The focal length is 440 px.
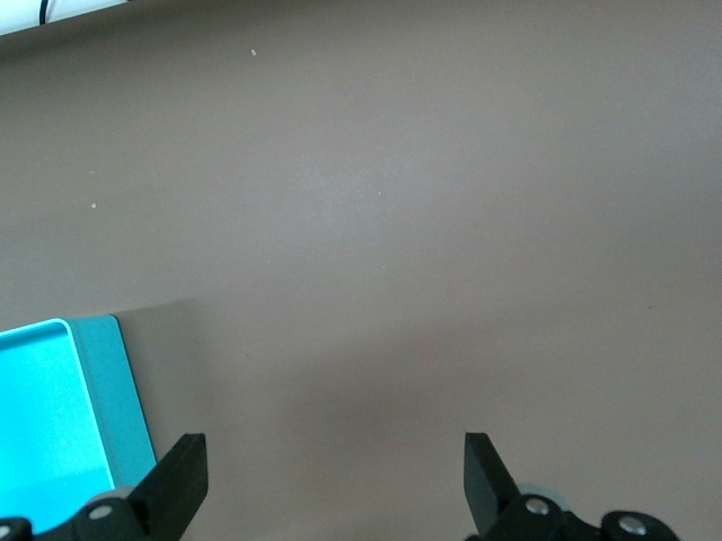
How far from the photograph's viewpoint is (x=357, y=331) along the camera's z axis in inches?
22.06

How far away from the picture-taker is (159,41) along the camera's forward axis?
1.776 ft

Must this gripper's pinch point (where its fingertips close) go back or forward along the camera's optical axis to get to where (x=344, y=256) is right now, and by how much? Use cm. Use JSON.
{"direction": "forward", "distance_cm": 39.0}

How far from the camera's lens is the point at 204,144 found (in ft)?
1.801

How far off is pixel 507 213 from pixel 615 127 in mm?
171

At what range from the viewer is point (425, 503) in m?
0.573

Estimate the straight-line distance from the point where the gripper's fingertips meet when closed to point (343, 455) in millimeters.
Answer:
442

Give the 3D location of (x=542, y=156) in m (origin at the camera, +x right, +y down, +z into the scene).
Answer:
(0.222, -0.149, 0.543)

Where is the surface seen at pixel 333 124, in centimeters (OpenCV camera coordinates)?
(-3.9, -18.8, 54.5)

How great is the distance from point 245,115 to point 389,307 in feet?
0.990

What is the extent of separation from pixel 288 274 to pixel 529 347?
32.2 cm

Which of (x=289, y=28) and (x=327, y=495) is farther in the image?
(x=327, y=495)

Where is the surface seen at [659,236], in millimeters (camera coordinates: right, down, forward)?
(372, -50, 547)

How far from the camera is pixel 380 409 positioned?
22.28 inches

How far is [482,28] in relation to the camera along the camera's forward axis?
534mm

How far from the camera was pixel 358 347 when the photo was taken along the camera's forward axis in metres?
0.561

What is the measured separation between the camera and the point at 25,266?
1.843ft

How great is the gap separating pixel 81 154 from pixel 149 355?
0.888ft

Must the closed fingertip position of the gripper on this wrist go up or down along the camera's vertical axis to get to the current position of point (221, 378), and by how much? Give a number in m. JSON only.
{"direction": "down", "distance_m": 0.071}

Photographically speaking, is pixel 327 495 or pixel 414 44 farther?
pixel 327 495

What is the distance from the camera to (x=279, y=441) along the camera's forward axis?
0.571 m

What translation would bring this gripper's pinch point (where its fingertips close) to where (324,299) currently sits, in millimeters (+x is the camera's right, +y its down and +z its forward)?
(-41, -32, 394)

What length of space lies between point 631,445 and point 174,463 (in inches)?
24.27

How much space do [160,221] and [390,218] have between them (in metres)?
0.293
